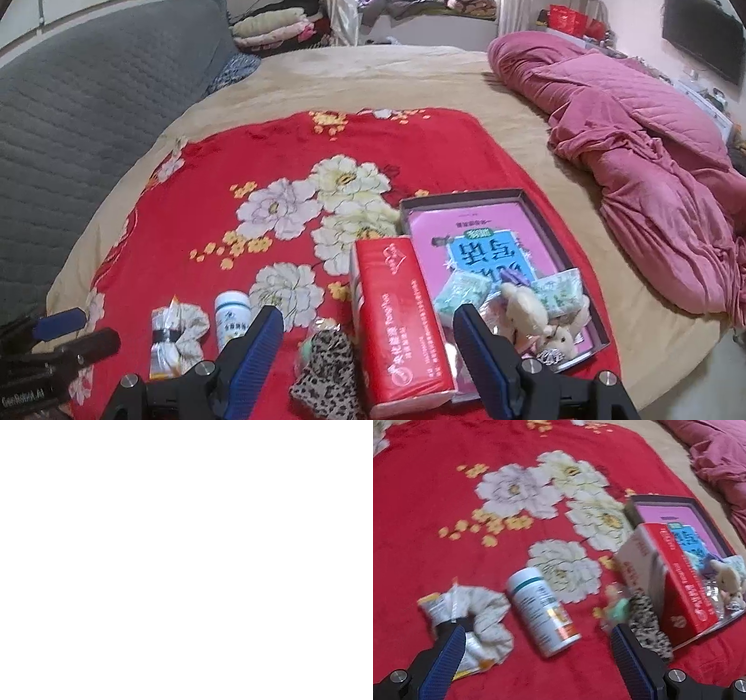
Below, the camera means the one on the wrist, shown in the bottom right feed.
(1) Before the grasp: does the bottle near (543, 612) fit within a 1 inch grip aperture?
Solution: no
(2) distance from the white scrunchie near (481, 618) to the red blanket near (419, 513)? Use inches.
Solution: approximately 8.8 inches
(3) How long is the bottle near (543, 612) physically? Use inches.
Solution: approximately 4.4 inches
